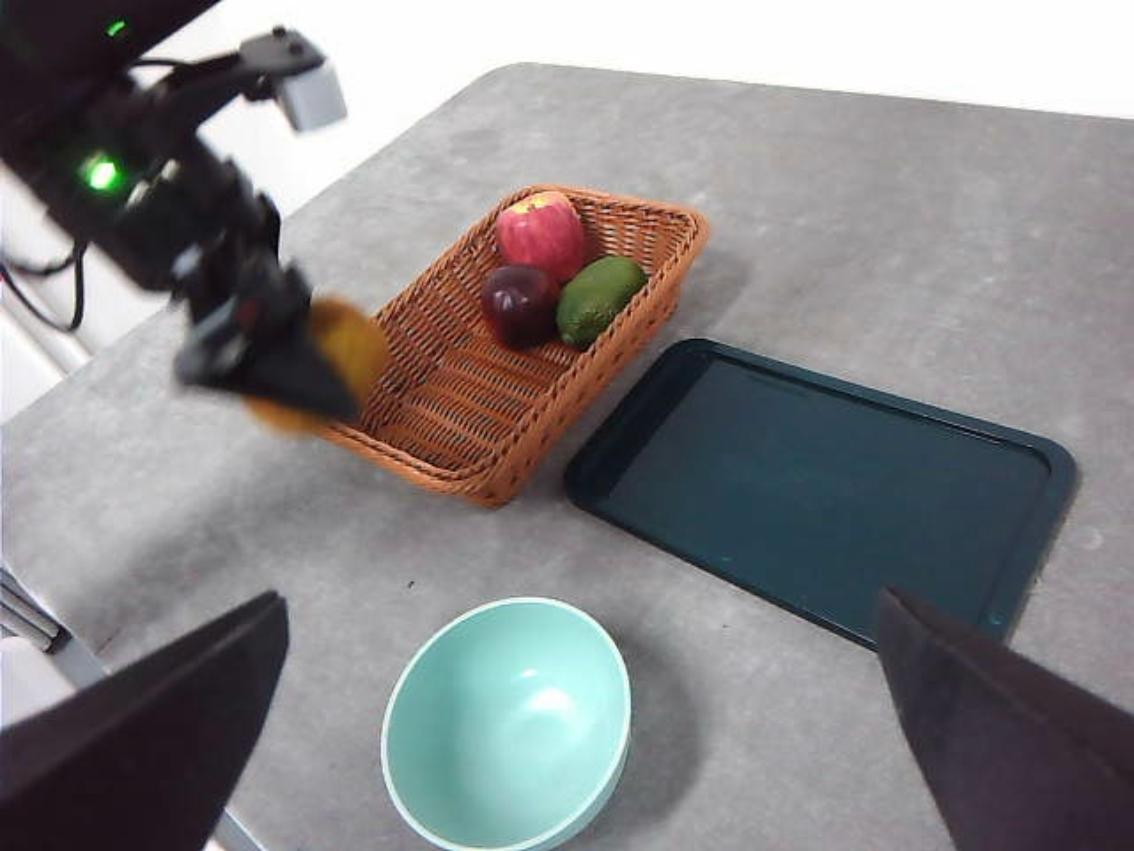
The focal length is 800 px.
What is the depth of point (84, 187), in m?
0.342
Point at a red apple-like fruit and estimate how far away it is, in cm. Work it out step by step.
Location: (537, 229)
Endpoints: (505, 259), (580, 222)
Span in pixels = √((580 - 505)² + (259 - 222)²) = 84 px
Real span ≈ 6.5 cm
Depth = focal length · real span / span in pixels = 800 · 6.5 / 84 = 61.9 cm
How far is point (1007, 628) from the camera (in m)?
0.392
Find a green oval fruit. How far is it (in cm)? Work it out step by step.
Location: (605, 288)
Endpoints: (560, 335), (629, 259)
Span in pixels = √((629 - 560)² + (335 - 259)²) = 103 px
Real span ≈ 7.5 cm
Depth = focal length · real span / span in pixels = 800 · 7.5 / 103 = 58.3 cm
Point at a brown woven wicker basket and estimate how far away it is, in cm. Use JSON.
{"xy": [463, 415], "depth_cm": 58.4}
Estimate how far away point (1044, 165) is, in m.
0.634
